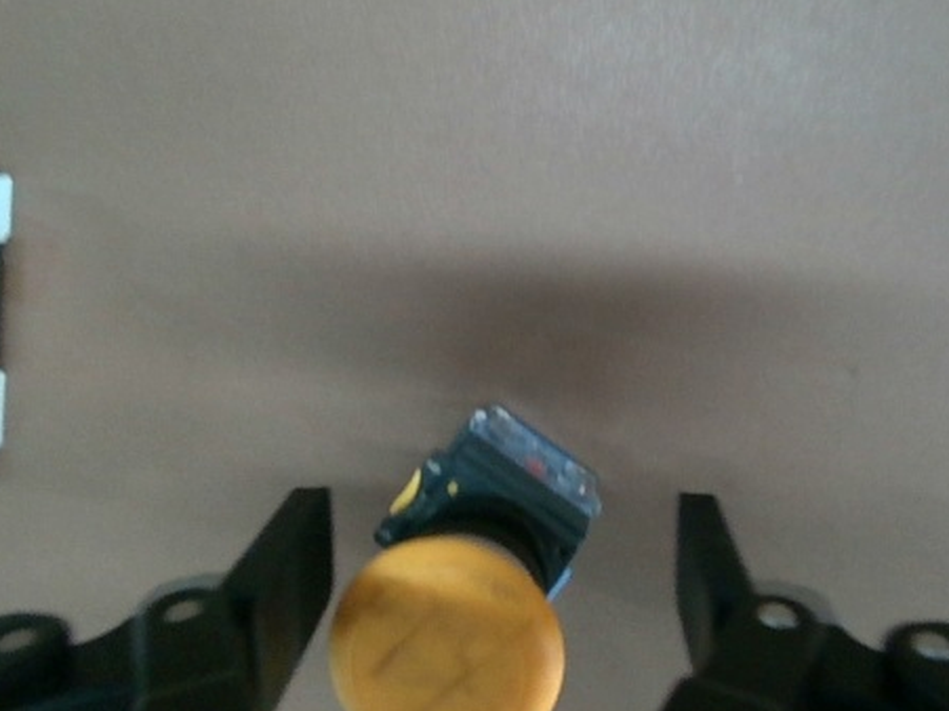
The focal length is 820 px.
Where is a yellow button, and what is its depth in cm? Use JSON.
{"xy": [447, 636], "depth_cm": 12.9}
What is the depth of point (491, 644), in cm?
12.9
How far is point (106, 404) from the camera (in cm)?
21.6
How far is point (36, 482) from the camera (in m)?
0.219
